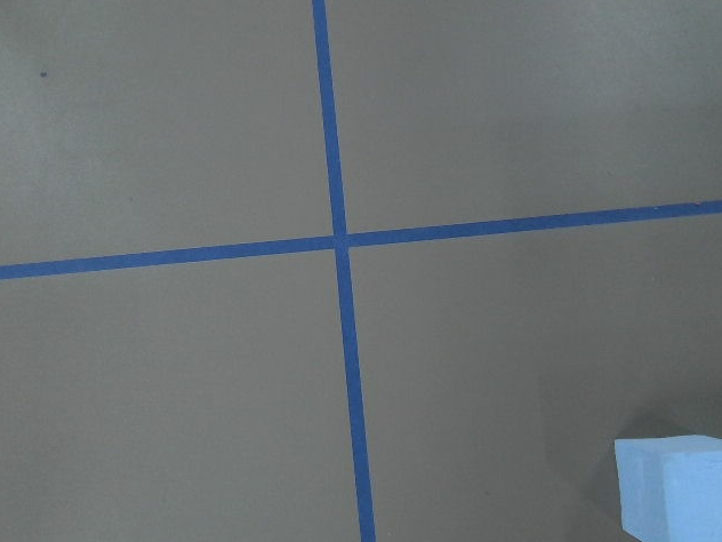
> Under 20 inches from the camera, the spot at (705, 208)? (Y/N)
Y
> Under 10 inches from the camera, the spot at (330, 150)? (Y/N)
N
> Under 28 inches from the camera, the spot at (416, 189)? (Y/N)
Y
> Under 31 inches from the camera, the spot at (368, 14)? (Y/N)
Y
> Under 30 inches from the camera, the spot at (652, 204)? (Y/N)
Y
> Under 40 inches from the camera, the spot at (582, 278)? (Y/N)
Y
